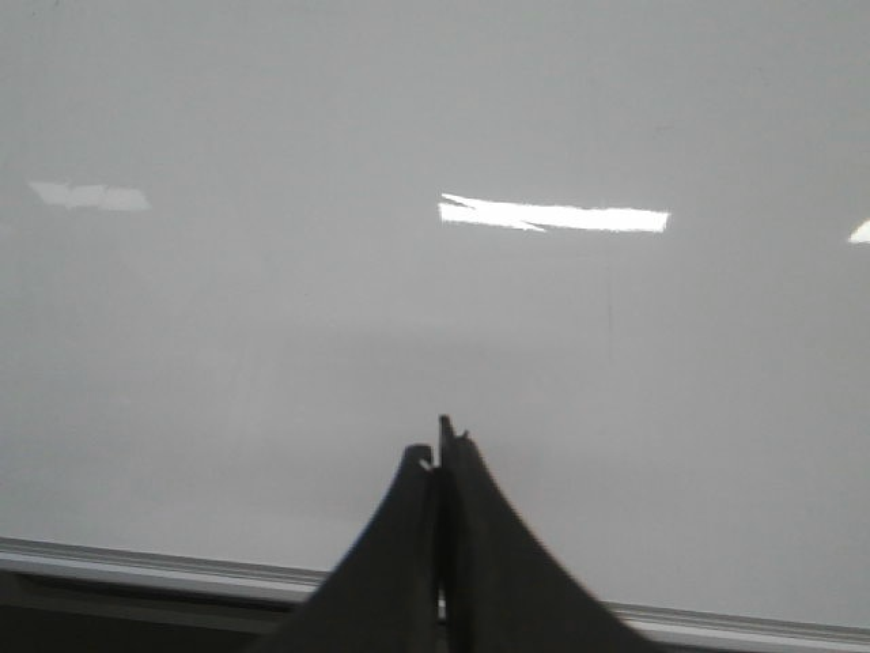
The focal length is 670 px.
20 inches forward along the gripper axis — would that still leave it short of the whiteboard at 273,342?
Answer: No.
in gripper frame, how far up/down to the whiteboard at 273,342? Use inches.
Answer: 2.8 inches down.
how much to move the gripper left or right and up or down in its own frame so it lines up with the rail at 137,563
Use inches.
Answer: 6.6 inches left; 7.6 inches down.
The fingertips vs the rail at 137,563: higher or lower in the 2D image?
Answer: Higher.
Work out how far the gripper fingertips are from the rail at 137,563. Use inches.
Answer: 12.9 inches.
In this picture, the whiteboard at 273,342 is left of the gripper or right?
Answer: Left.
